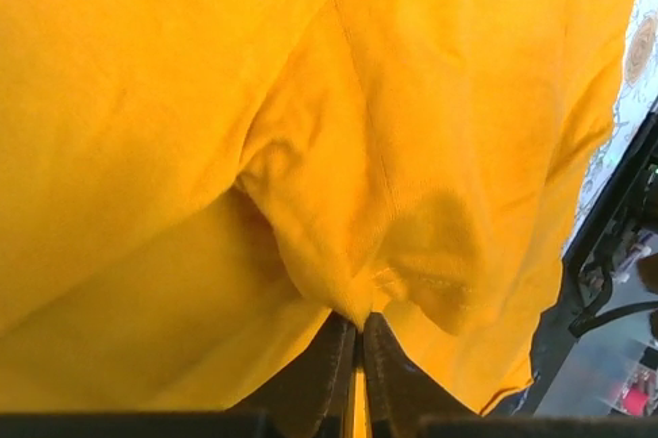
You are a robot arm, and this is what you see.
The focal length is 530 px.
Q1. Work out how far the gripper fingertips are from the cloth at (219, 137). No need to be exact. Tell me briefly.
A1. The cloth at (219, 137) is 6 cm away.

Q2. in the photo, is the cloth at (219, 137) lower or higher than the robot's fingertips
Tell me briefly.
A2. The cloth at (219, 137) is higher in the photo.

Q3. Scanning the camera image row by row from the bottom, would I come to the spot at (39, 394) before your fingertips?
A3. Yes.

